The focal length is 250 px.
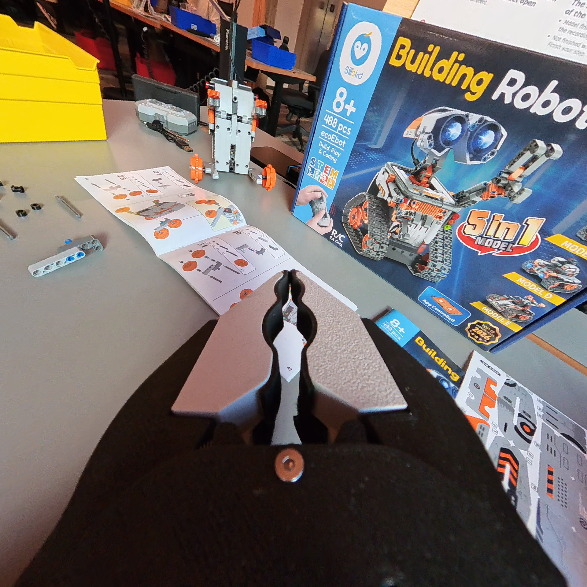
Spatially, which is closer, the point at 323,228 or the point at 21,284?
the point at 21,284

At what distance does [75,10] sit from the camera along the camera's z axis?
3178mm

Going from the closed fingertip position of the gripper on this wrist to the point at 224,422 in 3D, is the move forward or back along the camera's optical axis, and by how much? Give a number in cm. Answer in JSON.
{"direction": "back", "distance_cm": 9.2}

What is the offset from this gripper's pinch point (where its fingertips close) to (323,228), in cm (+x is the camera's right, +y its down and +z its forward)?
(4.5, -8.1, 20.5)

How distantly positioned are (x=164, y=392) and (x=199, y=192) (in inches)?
13.44

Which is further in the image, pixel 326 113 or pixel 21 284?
pixel 326 113

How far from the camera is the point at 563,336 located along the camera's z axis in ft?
1.119

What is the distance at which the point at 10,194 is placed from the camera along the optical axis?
0.872ft

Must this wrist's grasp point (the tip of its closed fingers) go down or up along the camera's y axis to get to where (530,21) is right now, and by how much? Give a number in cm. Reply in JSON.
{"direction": "up", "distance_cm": 26.3}

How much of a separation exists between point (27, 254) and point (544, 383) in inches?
20.99

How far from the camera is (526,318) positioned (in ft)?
0.790

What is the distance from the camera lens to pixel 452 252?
0.845ft

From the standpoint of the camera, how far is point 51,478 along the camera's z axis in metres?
0.130

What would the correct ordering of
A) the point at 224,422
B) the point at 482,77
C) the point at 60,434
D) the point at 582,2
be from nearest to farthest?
the point at 224,422
the point at 60,434
the point at 482,77
the point at 582,2

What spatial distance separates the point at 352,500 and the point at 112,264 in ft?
0.897

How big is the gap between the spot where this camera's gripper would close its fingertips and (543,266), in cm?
22.9

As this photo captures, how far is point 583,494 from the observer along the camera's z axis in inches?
7.65

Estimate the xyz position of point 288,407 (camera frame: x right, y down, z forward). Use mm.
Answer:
(-4, 86, 186)

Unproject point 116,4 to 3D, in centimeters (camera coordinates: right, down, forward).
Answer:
(-167.7, -274.9, 233.9)

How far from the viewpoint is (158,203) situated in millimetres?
306

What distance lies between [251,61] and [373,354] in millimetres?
2339

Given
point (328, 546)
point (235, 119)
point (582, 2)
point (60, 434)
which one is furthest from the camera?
point (235, 119)

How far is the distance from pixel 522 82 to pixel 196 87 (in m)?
2.769

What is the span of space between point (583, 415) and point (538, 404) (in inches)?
2.16

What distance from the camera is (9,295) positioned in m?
0.191

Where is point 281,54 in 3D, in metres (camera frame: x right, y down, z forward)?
(-0.090, -1.792, 1.844)

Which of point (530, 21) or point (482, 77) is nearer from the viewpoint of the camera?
point (482, 77)
